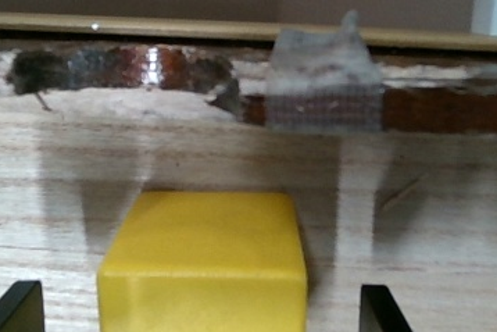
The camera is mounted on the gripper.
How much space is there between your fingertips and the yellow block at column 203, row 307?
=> 4 cm.
